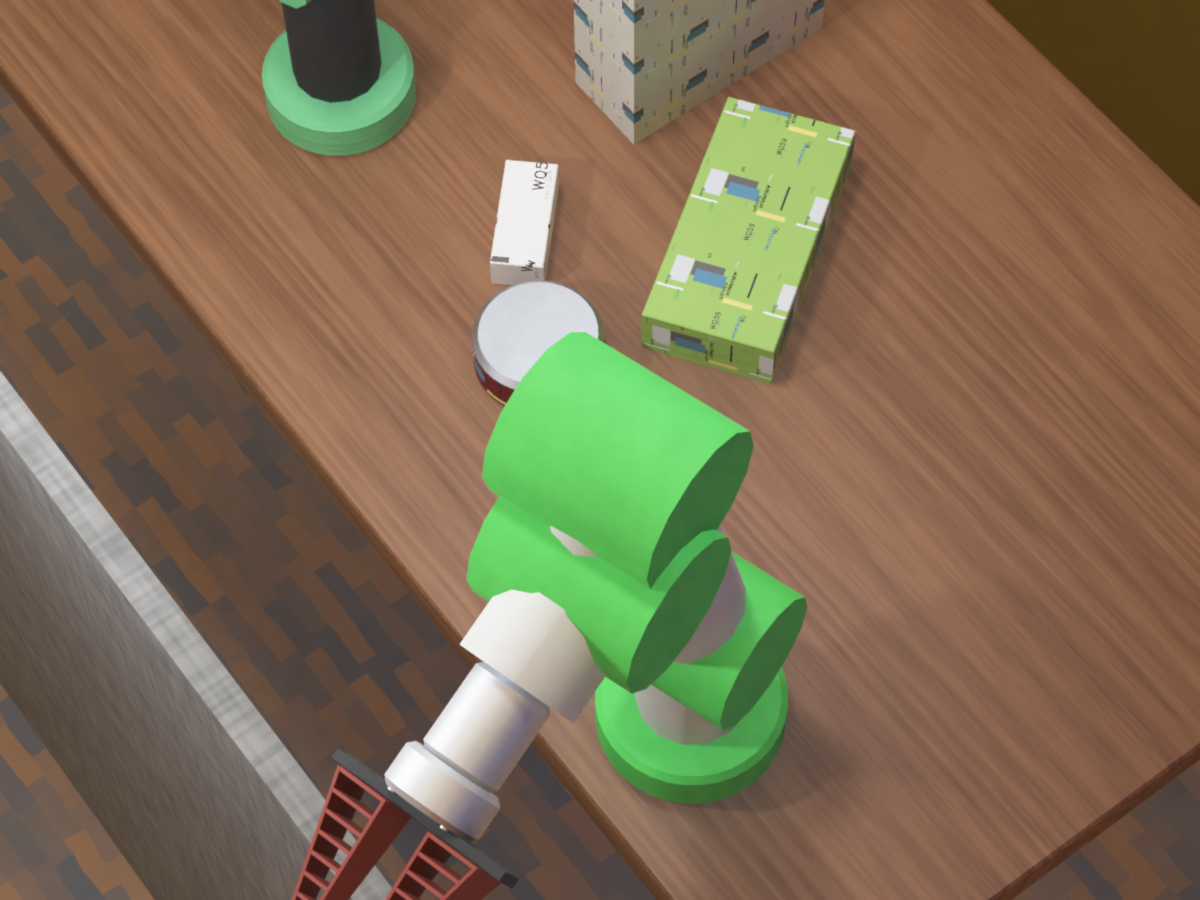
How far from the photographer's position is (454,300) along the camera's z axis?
1.928m

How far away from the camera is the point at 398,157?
6.516 ft

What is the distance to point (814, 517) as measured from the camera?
1844 millimetres

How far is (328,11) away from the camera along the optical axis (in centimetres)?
188.3

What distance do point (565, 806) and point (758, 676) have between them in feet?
2.743

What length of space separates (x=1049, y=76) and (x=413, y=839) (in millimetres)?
861

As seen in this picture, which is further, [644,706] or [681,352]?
[681,352]

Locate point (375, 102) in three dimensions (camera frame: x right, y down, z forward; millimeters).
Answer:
(-150, -233, 1966)

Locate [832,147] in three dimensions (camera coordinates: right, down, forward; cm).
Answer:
(15.3, -20.0, 193.7)

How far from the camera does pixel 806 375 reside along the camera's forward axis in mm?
1896

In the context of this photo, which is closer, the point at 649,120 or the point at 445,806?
the point at 445,806

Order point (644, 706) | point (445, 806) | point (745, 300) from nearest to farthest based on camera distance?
point (445, 806)
point (644, 706)
point (745, 300)

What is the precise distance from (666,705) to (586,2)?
19.65 inches

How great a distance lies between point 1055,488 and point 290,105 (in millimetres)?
568

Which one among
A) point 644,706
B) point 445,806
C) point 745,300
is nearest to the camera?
point 445,806

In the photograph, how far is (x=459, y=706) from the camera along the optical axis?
1.400m

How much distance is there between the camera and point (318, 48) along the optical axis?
1917mm

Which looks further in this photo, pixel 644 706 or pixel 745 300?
pixel 745 300

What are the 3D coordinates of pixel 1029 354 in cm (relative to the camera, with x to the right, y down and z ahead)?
(27.9, -6.2, 190.3)

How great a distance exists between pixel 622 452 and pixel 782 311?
550mm

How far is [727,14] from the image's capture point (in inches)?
76.43

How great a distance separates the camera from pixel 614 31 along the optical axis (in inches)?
75.15

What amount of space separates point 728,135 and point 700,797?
1.520 ft
